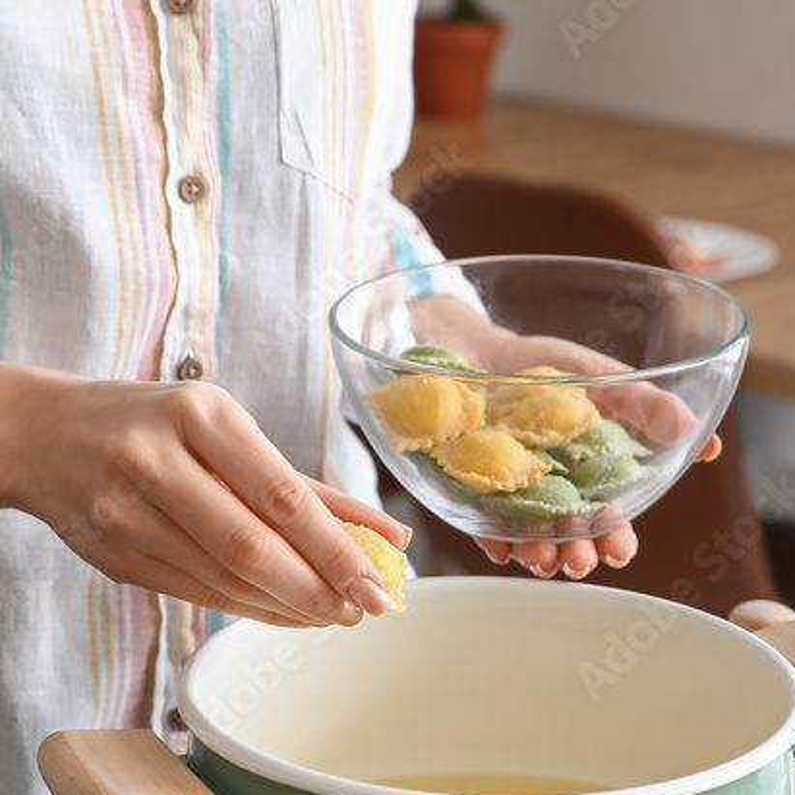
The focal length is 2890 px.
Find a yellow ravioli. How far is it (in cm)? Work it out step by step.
Location: (490, 461)
Edge pixels: (432, 453), (550, 469)
Span in the image = √((550 - 432)² + (469 - 453)²) = 119 px
Physical span ≈ 4.6 cm
Distance = focal length × physical span / span in the image = 2890 × 4.6 / 119 = 111.7 cm
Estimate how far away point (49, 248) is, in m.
1.257
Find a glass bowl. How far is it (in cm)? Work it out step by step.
Location: (536, 387)
Edge pixels: (347, 387), (734, 387)
Span in the image = 734 - 347 = 387 px
Physical span ≈ 15.6 cm
Distance = focal length × physical span / span in the image = 2890 × 15.6 / 387 = 116.5 cm
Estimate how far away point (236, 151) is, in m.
1.309
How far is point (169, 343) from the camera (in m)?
1.314
